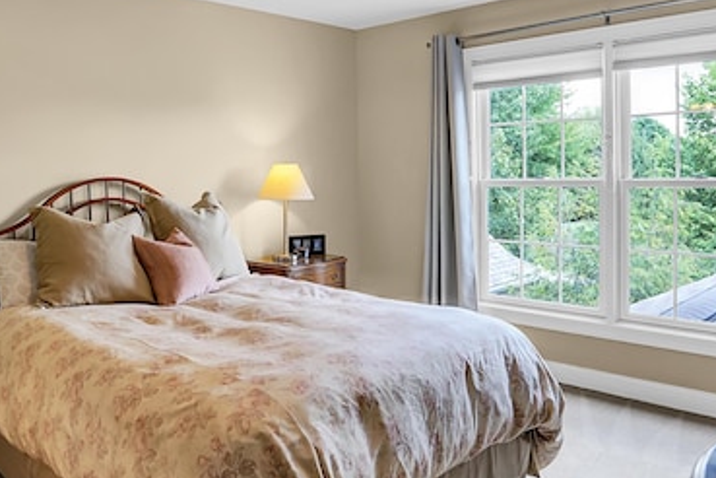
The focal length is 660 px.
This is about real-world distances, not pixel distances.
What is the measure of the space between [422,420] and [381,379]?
183 millimetres

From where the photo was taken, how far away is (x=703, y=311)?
3989 mm

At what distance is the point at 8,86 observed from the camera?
312cm

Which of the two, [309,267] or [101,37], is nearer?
[101,37]

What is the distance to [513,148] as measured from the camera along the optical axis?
461 centimetres

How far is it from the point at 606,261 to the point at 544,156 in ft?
2.49

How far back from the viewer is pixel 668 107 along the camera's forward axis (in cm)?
397

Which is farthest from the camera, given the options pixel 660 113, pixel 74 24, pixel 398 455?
pixel 660 113

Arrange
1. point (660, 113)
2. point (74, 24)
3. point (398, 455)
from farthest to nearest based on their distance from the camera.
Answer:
point (660, 113)
point (74, 24)
point (398, 455)

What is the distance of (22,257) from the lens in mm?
3017

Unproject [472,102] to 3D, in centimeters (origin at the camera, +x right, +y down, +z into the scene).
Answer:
(78, -95, 465)

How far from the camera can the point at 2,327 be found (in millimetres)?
2736

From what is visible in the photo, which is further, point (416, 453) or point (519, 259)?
point (519, 259)

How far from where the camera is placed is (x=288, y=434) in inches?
69.3

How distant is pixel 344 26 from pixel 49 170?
261 cm

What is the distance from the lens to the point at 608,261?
4208mm

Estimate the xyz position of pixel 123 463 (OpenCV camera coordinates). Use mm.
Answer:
(-672, 637, 1874)

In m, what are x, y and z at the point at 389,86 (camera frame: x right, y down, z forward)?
(0.23, -1.16, 5.00)

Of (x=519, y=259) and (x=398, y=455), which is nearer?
(x=398, y=455)

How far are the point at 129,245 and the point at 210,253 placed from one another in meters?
0.54

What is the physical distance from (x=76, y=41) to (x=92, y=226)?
109 cm

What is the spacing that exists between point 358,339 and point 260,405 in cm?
64

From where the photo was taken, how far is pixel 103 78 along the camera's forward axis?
3.53 metres
